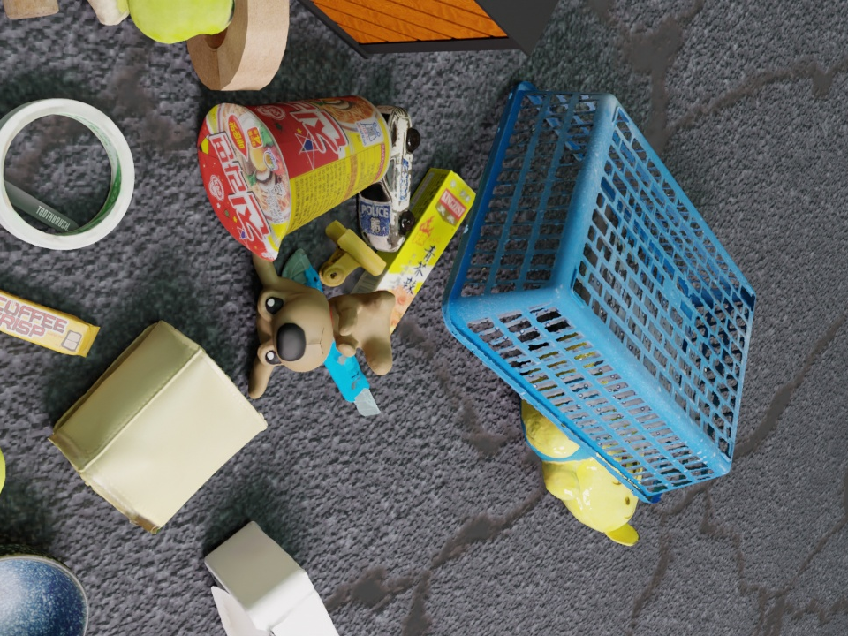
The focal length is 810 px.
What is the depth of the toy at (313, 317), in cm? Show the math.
Edges: (256, 304), (395, 304)
True size ~ 10.3 cm
Size in the image = 395 - 256 = 139 px
Distance from the camera = focal length * true size / size in the image = 810 * 10.3 / 139 = 60.0 cm
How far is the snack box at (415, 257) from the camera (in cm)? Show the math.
Edges: (475, 194), (391, 327)
True size ~ 13.2 cm
Size in the image = sqrt((475 - 391)**2 + (327 - 194)**2) = 157 px
Distance from the camera = focal length * true size / size in the image = 810 * 13.2 / 157 = 68.1 cm
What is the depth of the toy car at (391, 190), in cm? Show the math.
Edges: (393, 105), (381, 251)
True size ~ 11.4 cm
Size in the image = sqrt((393 - 381)**2 + (251 - 105)**2) = 146 px
Distance from the camera = focal length * true size / size in the image = 810 * 11.4 / 146 = 63.2 cm
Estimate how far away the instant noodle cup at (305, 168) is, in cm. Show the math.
Edges: (197, 160), (389, 160)
True size ~ 13.5 cm
Size in the image = 389 - 197 = 192 px
Distance from the camera = focal length * true size / size in the image = 810 * 13.5 / 192 = 57.0 cm
